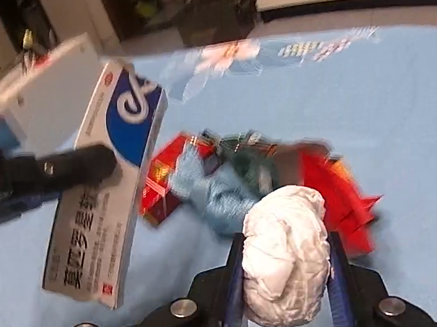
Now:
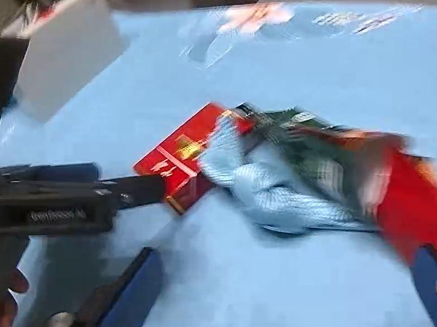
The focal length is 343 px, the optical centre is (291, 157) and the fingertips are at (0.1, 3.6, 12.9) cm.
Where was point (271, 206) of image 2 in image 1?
[219, 212]
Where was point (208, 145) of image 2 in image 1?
[176, 167]
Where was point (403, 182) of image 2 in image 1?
[317, 181]
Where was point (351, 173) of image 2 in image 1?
[277, 178]
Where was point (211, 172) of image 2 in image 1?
[176, 188]
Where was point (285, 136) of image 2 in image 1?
[235, 152]
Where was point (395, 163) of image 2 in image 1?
[308, 165]
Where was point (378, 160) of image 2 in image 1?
[296, 160]
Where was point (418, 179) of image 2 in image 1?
[331, 178]
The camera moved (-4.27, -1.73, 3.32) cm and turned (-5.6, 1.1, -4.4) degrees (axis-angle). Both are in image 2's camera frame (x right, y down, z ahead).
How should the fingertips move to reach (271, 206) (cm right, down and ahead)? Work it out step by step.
In image 1: (219, 212)
Lens distortion: small
Without the rotation = (219, 212) rotated by (5.6, -1.1, 4.4) degrees = (210, 172)
Shift in x = 210 - 271 = -61 px
Pixels from centre = 210 - 291 = -81 px
Depth = (focal length * move right - pixels from centre * move ahead) / shift = (343 * (-4.27) - (-81) * 3.32) / (-61) = (-1464.61 - (-268.92)) / (-61) = -1195.69 / (-61) = 19.6 cm
Right of the camera = (x - centre x) * depth / focal length = (271 - 291) * 19.6 / 343 = -1.1 cm
Down from the camera = (y - centre y) * depth / focal length = (206 - 157) * 19.6 / 343 = 2.8 cm
Offset = (right, down, depth) - fingertips = (-1.1, 2.8, 19.6) - (0.1, 3.6, 12.9) = (-1.2, -0.8, 6.7) cm
If I closed now, would that point be between the fingertips? no
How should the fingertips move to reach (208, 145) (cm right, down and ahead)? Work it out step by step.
In image 1: (176, 167)
Lens distortion: too large to triangulate
Depth ≈ 24.1 cm
Right of the camera = (x - centre x) * depth / focal length = (208 - 291) * 24.1 / 343 = -5.8 cm
Down from the camera = (y - centre y) * depth / focal length = (145 - 157) * 24.1 / 343 = -0.8 cm
Offset = (right, down, depth) - fingertips = (-5.8, -0.8, 24.1) - (0.1, 3.6, 12.9) = (-5.9, -4.4, 11.2) cm
If I closed now, would that point be between the fingertips? no
